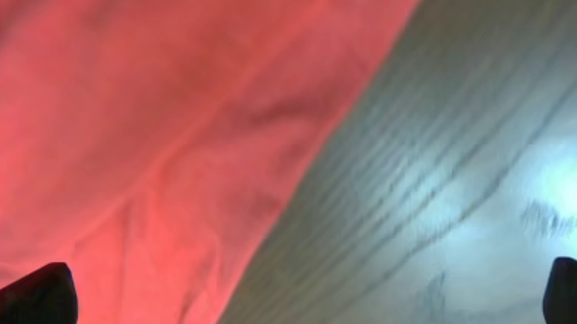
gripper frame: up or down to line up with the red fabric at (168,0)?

It's up in the gripper's frame.

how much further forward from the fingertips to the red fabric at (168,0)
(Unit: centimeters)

About 13.6cm.

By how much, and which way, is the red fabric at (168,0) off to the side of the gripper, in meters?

Probably 0.060m to the left.

